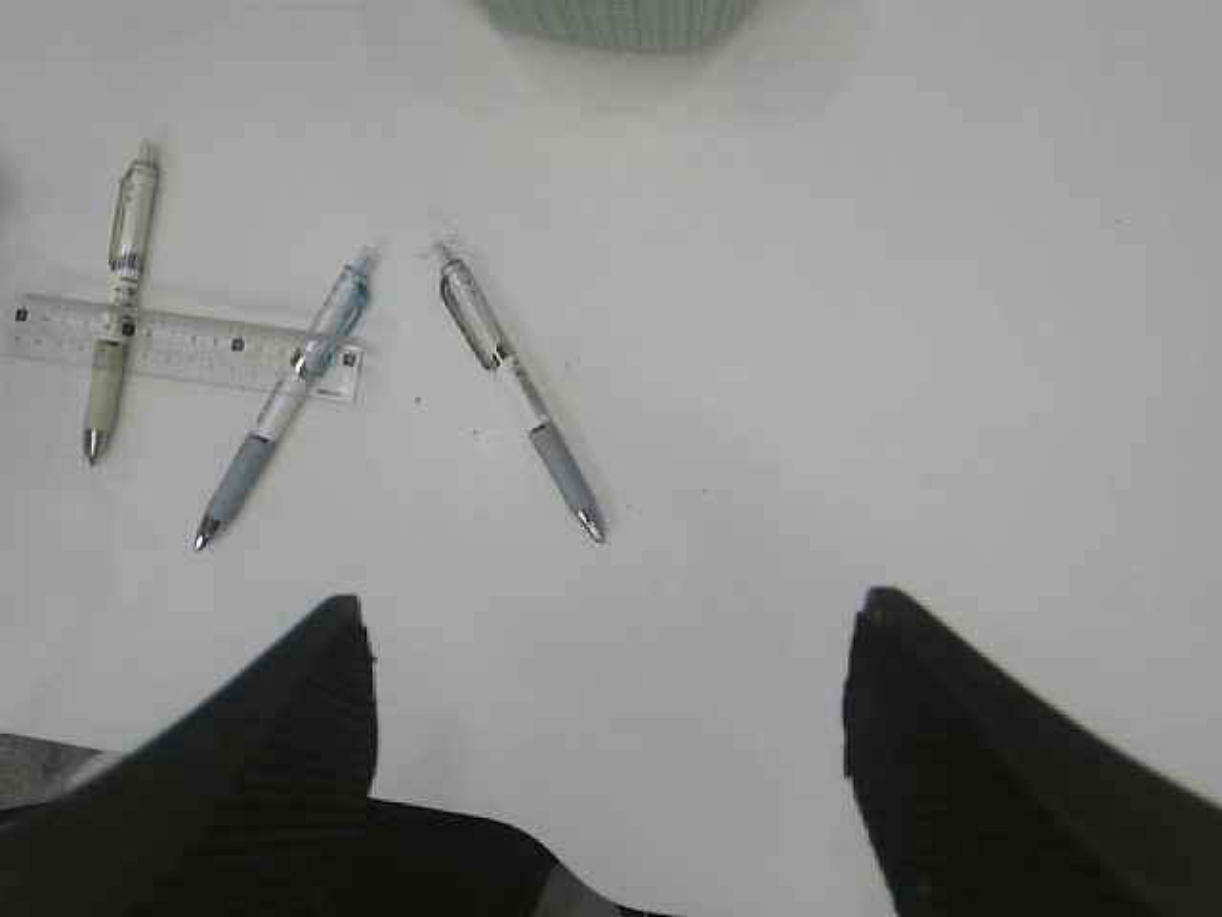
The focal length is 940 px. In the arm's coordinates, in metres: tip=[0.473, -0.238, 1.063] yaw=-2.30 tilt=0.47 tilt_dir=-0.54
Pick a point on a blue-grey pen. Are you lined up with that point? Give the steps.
Blue-grey pen: pixel (283, 402)
Where the gripper would land: (656, 507)
Error right in the image ≈ -0.162 m
Error up in the image ≈ 0.047 m
Image right, in the arm's axes = (cos(yaw), sin(yaw)) = (cos(-2.30), sin(-2.30)) = (-0.666, -0.746)
Image up, in the arm's axes = (-sin(yaw), cos(yaw)) = (0.746, -0.666)
Move = error right × image right + error up × image up = -0.162 × (-0.666, -0.746) + 0.047 × (0.746, -0.666) = (0.143, 0.090) m
Target = tip + move = (0.473, -0.238) + (0.143, 0.090) = (0.616, -0.148) m
Distance to move = √(0.143² + 0.090²) = 0.169 m
Lined up (within 0.02 m)? 0.169 ≥ 0.02, so no
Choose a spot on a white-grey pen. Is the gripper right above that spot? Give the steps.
White-grey pen: pixel (518, 388)
Where the gripper would land: (656, 507)
Error right in the image ≈ -0.059 m
Error up in the image ≈ 0.052 m
Image right, in the arm's axes = (cos(yaw), sin(yaw)) = (cos(-2.30), sin(-2.30)) = (-0.666, -0.746)
Image up, in the arm's axes = (-sin(yaw), cos(yaw)) = (0.746, -0.666)
Move = error right × image right + error up × image up = -0.059 × (-0.666, -0.746) + 0.052 × (0.746, -0.666) = (0.078, 0.009) m
Target = tip + move = (0.473, -0.238) + (0.078, 0.009) = (0.551, -0.229) m
Distance to move = √(0.078² + 0.009²) = 0.079 m
Lined up (within 0.02 m)? 0.079 ≥ 0.02, so no
